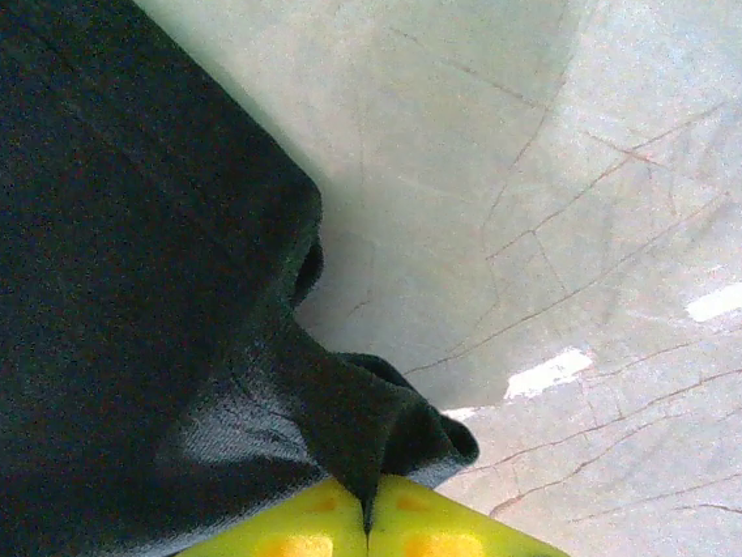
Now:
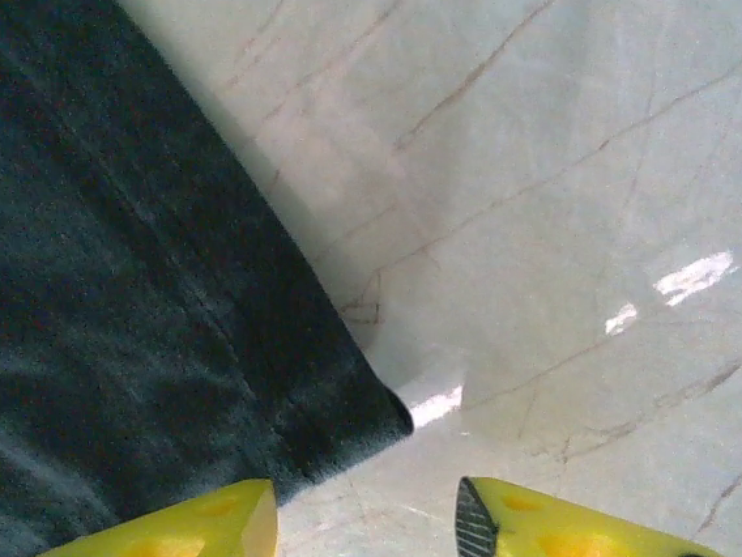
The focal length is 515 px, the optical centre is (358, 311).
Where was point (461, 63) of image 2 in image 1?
out of view
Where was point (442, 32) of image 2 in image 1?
out of view
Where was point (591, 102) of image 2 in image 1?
out of view
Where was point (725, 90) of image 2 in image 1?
out of view
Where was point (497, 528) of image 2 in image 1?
on the gripper
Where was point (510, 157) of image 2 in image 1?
out of view
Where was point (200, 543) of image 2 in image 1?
on the gripper
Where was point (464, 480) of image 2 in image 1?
on the gripper
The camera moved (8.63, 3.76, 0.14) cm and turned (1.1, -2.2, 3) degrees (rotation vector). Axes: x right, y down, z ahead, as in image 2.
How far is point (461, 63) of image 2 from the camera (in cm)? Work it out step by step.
Same point in image 1: out of view, so can't triangulate
Depth ~ 7.4 cm
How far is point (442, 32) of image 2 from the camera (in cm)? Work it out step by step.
Same point in image 1: out of view, so can't triangulate
Depth ~ 7.3 cm
